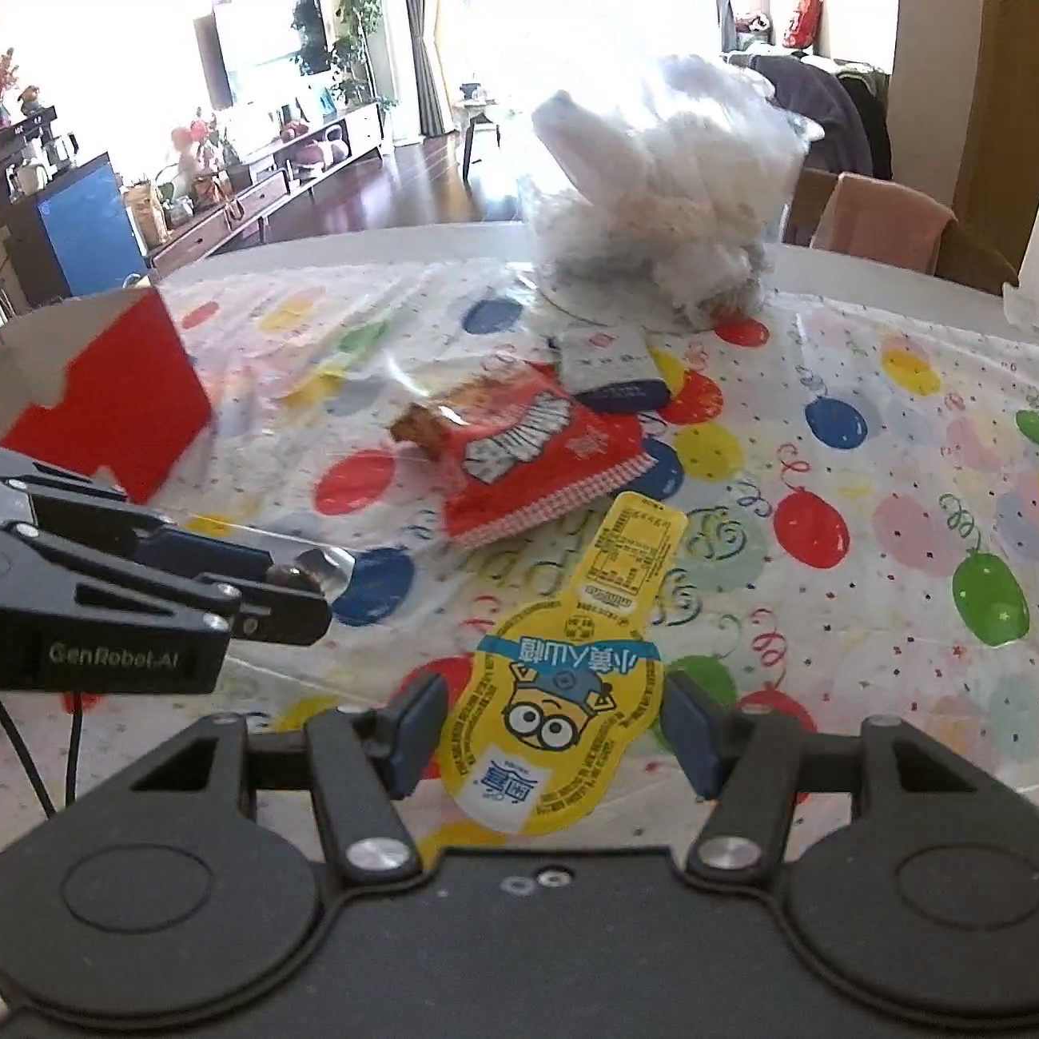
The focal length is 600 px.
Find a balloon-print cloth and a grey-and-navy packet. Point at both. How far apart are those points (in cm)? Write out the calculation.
Balloon-print cloth: pixel (928, 447), depth ~ 30.7 cm
Grey-and-navy packet: pixel (610, 368), depth ~ 33.7 cm
Offset in the image plane ~ 19.8 cm
Depth offset = 33.7 - 30.7 = 3.0 cm
Total distance = sqrt(offset in the image plane**2 + depth offset**2) = sqrt(19.8**2 + 3.0**2) = 20.0 cm
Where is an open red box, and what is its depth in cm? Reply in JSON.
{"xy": [105, 399], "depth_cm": 26.7}
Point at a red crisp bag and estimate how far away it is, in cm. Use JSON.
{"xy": [530, 459], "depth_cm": 27.0}
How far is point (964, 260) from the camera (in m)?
0.521
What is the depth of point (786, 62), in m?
1.258
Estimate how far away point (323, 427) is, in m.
0.343
